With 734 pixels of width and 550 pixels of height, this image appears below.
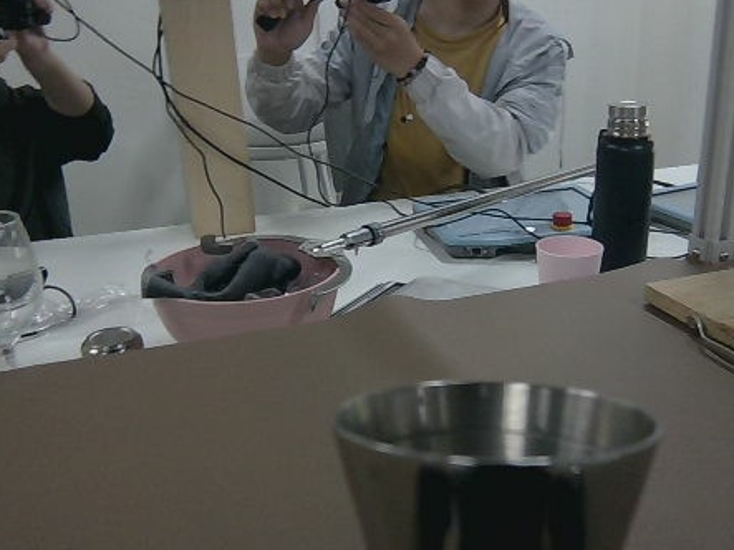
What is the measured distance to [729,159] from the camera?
69.7 cm

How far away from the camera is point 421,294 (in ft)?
2.837

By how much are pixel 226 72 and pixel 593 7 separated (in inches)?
80.75

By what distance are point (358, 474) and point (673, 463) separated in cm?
31.0

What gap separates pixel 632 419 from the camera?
0.736ft

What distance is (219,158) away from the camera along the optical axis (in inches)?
46.08

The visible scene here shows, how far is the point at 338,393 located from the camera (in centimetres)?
53.4

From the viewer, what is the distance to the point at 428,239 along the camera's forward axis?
117.1cm

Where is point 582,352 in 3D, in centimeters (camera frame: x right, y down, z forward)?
(16.4, 5.9, 57.7)

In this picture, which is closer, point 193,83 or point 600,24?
point 193,83

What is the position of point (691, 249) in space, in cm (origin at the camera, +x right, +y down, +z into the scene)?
(32.0, -2.5, 74.2)

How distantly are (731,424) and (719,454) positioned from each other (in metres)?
0.038

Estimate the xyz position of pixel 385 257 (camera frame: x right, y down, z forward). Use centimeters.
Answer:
(2.6, -2.5, 110.2)

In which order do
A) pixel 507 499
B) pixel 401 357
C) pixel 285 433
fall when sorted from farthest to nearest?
pixel 401 357 → pixel 285 433 → pixel 507 499

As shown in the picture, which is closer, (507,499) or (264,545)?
(507,499)

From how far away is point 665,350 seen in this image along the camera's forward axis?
1.876ft

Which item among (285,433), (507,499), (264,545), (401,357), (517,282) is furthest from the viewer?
(517,282)

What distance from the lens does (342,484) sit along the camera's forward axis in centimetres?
43.8

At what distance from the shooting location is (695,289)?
0.639 m

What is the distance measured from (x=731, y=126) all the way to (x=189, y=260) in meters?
0.563

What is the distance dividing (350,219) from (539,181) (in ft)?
1.145

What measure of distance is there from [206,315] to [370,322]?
16.5 centimetres

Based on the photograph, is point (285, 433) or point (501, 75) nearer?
point (285, 433)
